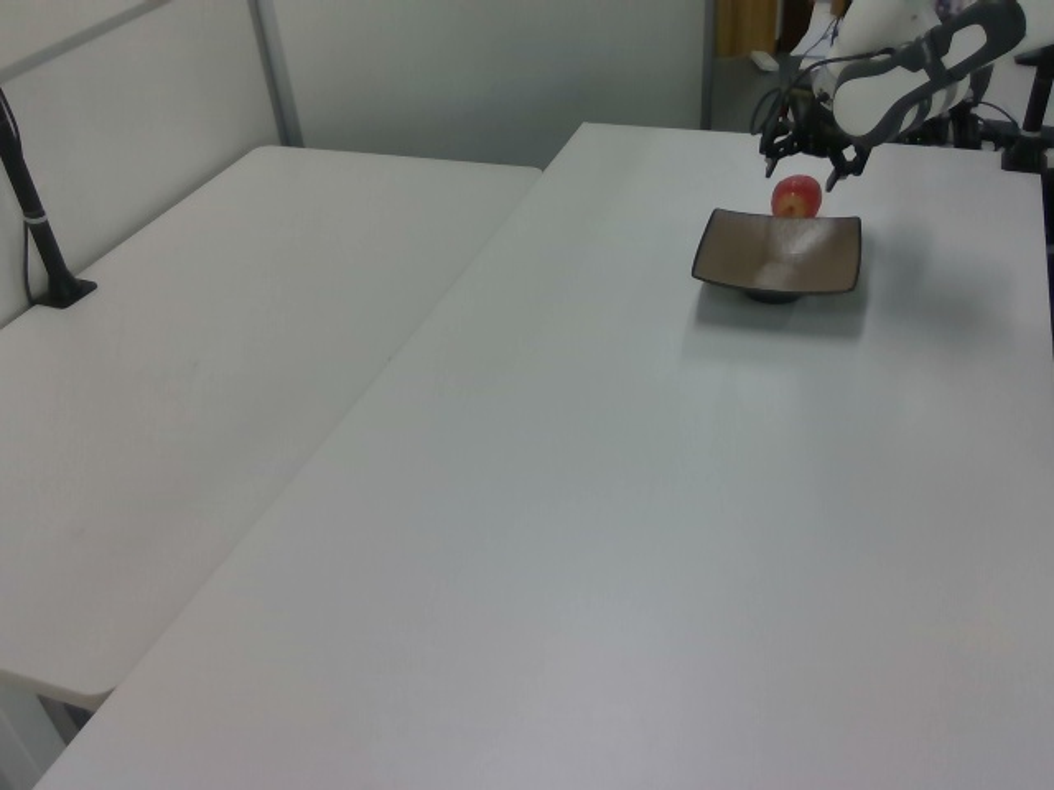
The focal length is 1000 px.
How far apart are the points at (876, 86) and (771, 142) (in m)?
0.284
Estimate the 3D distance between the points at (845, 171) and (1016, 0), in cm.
44.6
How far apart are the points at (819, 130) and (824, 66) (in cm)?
9.0
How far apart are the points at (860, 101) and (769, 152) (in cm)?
28.0
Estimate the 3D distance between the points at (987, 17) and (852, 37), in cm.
23.1
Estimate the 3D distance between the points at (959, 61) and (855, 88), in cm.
12.8
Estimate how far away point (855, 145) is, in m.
1.421
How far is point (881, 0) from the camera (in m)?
1.195
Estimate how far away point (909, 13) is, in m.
1.193
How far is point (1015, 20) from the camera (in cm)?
101.9
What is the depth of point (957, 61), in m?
1.076
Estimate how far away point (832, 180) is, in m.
1.481
